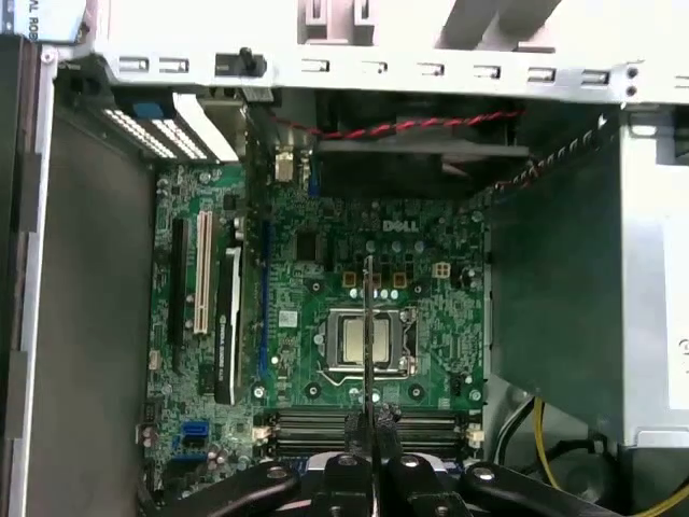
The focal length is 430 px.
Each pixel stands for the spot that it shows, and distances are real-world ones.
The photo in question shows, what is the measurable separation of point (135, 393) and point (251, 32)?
0.286 meters

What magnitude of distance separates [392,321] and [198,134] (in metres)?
0.178

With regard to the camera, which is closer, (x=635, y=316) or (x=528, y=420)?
(x=635, y=316)

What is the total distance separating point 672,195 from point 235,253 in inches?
8.38

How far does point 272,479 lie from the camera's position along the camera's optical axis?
0.103m

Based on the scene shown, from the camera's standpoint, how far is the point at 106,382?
0.256m

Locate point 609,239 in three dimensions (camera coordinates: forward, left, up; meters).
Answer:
(0.185, -0.117, 0.011)

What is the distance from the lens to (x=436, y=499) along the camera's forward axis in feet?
0.302

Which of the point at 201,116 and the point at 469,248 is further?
the point at 469,248

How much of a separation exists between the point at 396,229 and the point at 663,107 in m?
0.175

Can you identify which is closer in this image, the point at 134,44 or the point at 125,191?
the point at 134,44

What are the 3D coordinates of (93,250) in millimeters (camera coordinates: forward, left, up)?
(241, 142, 8)

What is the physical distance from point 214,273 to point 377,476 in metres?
0.215

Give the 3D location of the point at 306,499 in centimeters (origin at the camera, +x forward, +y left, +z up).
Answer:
(10.4, 0.9, -5.8)

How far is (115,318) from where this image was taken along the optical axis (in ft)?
0.874

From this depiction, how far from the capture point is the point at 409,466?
0.113 m

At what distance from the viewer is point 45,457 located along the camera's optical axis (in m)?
0.205

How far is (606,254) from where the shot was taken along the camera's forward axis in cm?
18.7

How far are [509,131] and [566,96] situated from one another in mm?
24

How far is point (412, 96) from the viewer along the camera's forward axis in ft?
0.570

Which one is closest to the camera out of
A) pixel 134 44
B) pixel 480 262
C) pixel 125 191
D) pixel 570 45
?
pixel 134 44

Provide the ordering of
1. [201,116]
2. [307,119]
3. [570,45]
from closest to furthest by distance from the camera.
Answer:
[307,119]
[201,116]
[570,45]

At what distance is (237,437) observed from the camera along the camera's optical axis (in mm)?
304
